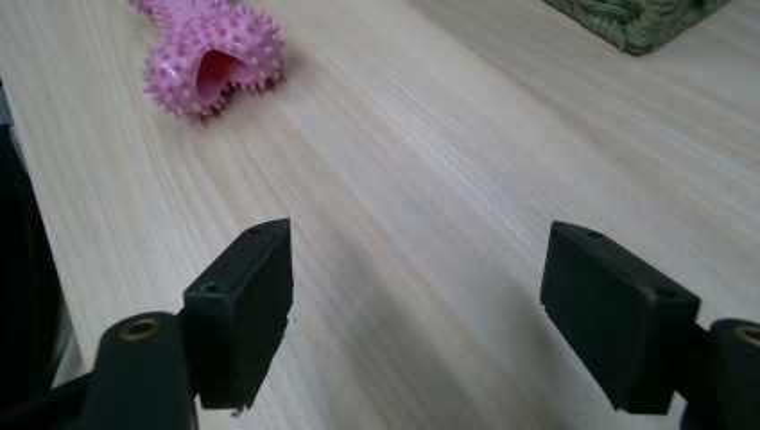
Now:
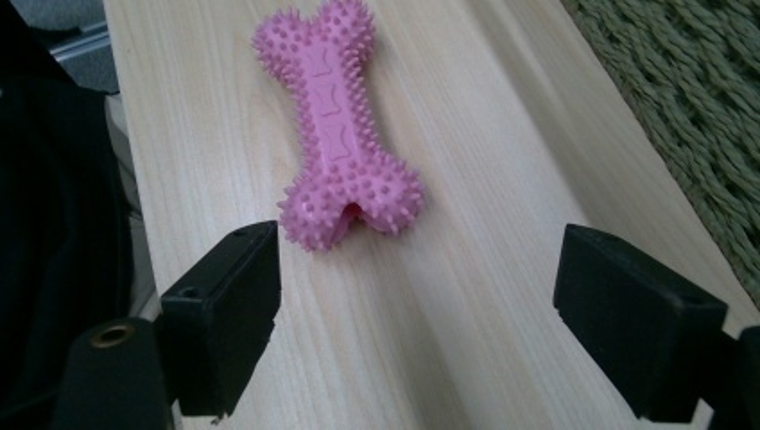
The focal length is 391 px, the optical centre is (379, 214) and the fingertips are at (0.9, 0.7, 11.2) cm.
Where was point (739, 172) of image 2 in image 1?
out of view
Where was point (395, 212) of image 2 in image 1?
[259, 53]
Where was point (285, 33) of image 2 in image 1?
out of view
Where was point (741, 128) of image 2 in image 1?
out of view
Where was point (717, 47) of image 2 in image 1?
out of view
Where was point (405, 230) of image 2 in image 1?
[279, 83]
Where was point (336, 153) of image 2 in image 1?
[188, 16]
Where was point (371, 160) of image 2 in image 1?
[222, 12]
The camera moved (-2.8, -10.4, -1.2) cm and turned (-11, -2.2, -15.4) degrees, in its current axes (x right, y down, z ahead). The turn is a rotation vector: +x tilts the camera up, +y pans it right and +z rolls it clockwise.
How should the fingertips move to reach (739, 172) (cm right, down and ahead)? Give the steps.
In image 1: out of view, so can't triangulate
Depth ≈ 13.7 cm
Right of the camera = (x - centre x) × depth / focal length = (739 - 379) × 13.7 / 391 = 12.6 cm
Down from the camera = (y - centre y) × depth / focal length = (172 - 214) × 13.7 / 391 = -1.5 cm
Offset = (right, down, depth) - fingertips = (12.6, -1.5, 13.7) - (0.9, 0.7, 11.2) = (11.7, -2.2, 2.5) cm
Between the fingers? no
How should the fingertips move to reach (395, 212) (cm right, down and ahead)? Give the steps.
In image 1: (259, 53)
Lens distortion: small
With the camera's turn undone = (259, 53) rotated by (11, 2.2, 15.4) degrees = (325, -69)
Shift in y = -69 - 212 = -281 px
Pixels from centre = -69 - 214 = -283 px
Depth = (focal length × move down - pixels from centre × move ahead) / shift = (391 × (-10.4) - (-283) × (-1.2)) / (-281) = (-4066.4 - 339.6) / (-281) = -4406 / (-281) = 15.7 cm
Right of the camera = (x - centre x) × depth / focal length = (395 - 379) × 15.7 / 391 = 0.6 cm
Down from the camera = (y - centre y) × depth / focal length = (212 - 214) × 15.7 / 391 = -0.1 cm
Offset = (right, down, depth) - fingertips = (0.6, -0.1, 15.7) - (0.9, 0.7, 11.2) = (-0.3, -0.8, 4.5) cm
Between the fingers? no
